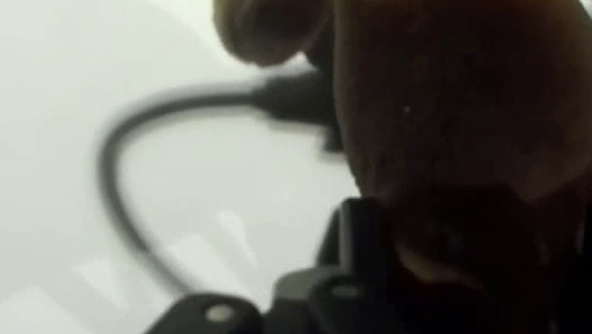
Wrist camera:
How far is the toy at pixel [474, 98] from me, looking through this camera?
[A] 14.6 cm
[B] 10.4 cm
[A] 14.6 cm
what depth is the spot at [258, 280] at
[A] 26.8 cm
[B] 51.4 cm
[A] 26.8 cm
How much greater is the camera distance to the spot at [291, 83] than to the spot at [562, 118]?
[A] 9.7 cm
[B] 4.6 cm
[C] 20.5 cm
[A] 9.7 cm
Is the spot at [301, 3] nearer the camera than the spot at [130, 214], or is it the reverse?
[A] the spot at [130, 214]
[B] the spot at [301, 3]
[B] the spot at [301, 3]
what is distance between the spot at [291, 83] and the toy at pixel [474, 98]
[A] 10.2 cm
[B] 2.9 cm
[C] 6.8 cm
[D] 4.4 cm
[A] 10.2 cm
